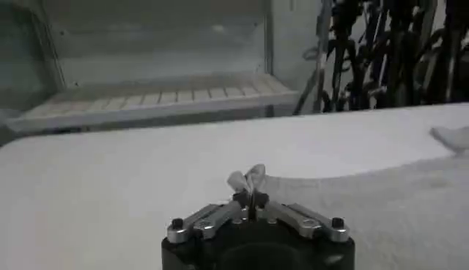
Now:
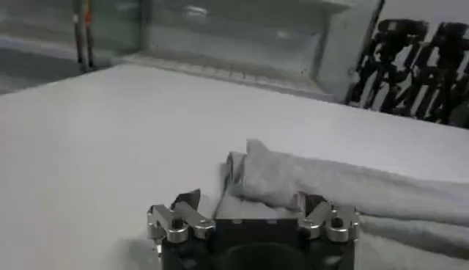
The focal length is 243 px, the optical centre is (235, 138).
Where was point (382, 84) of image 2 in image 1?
[347, 64]
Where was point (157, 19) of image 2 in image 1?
[66, 50]
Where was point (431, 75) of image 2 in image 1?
[388, 41]
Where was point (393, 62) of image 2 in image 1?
[350, 36]
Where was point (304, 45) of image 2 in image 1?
[249, 38]
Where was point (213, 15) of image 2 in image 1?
[135, 30]
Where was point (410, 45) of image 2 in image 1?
[367, 14]
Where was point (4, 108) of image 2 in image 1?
out of view
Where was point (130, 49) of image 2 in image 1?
[40, 97]
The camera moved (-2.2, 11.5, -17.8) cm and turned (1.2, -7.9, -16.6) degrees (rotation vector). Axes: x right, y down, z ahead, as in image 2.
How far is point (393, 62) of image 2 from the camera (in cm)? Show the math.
In image 1: (350, 36)
Lens distortion: small
Without the rotation = (350, 36) rotated by (-1.2, 7.9, 16.6) degrees = (419, 78)
Parallax in x = 419 − 393 = 26 px
Pixels from centre = 419 − 235 = 184 px
Depth = (focal length × move right − pixels from centre × move ahead) ÷ parallax = (243 × (-2.2) − 184 × (-17.8)) ÷ 26 = (-534.6 − (-3275.2)) ÷ 26 = 2740.6 ÷ 26 = 105.4 cm
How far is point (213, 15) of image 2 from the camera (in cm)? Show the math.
In image 1: (135, 30)
Lens distortion: small
Without the rotation = (135, 30) rotated by (-1.2, 7.9, 16.6) degrees = (205, 22)
Parallax in x = 205 − 213 = -8 px, too small to triangulate
Estimated depth ≈ 123.2 cm
